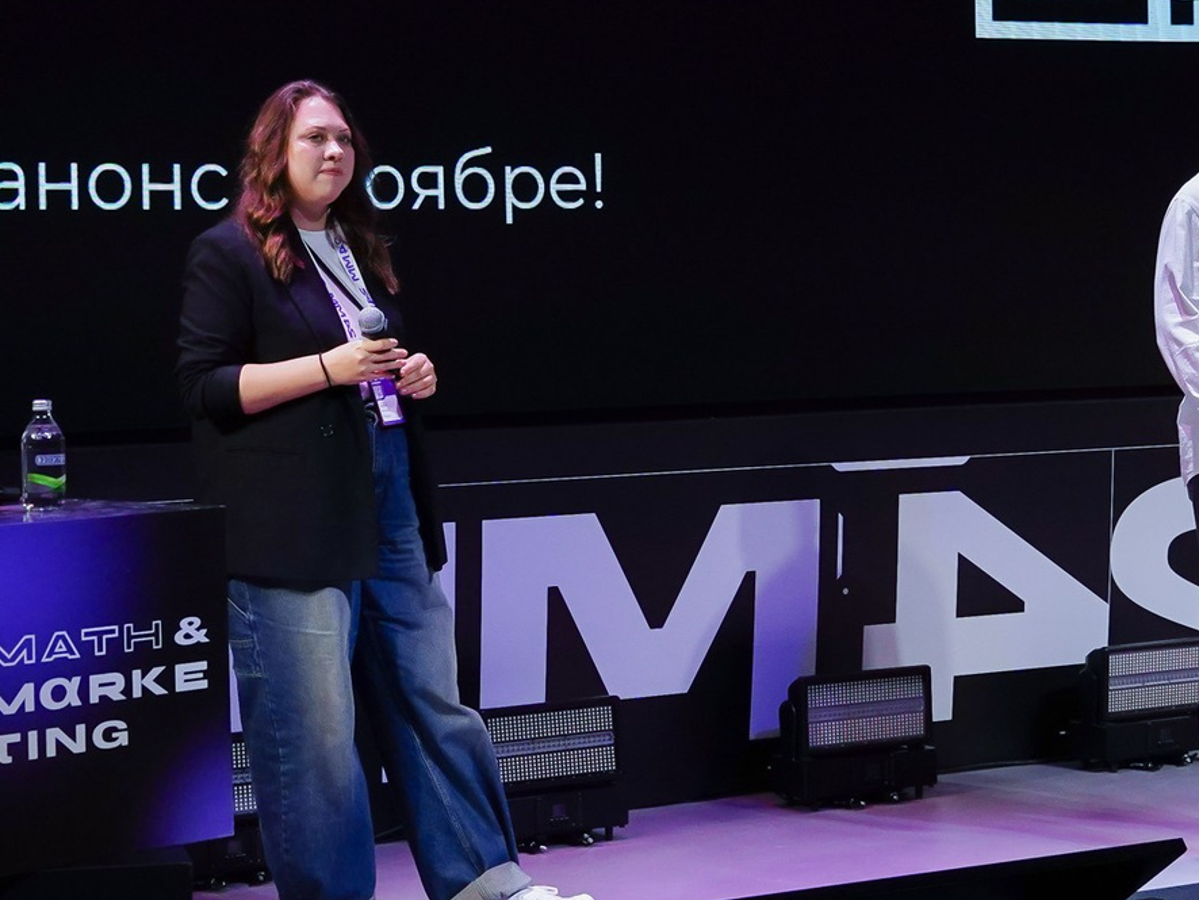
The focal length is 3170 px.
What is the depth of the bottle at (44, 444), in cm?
486.0
